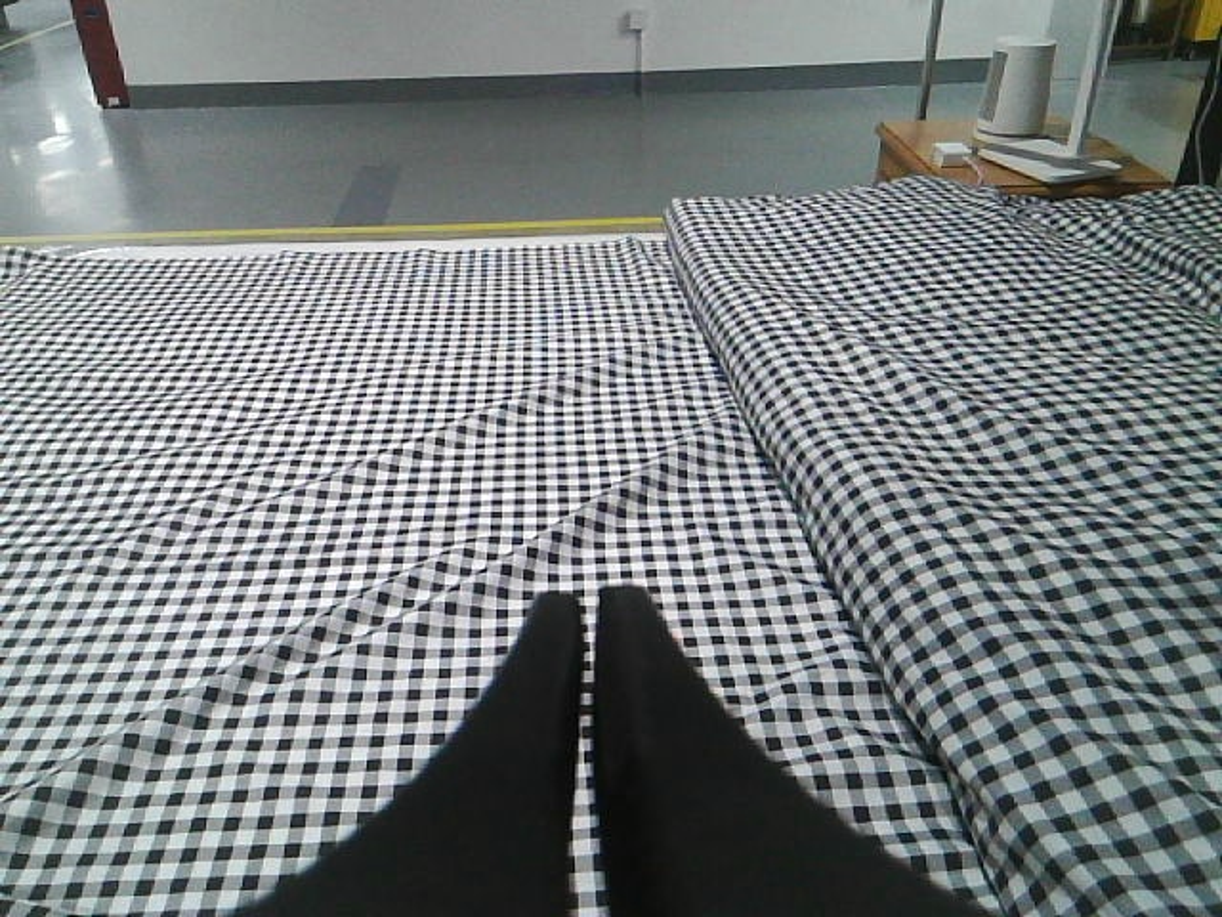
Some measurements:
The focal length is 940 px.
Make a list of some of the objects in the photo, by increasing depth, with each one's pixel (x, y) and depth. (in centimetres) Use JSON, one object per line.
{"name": "black white checkered tablecloth", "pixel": [993, 423], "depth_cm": 82.2}
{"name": "black white checkered tablecloth", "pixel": [272, 528], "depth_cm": 86.2}
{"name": "white cylindrical object", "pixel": [1016, 98], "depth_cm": 184.8}

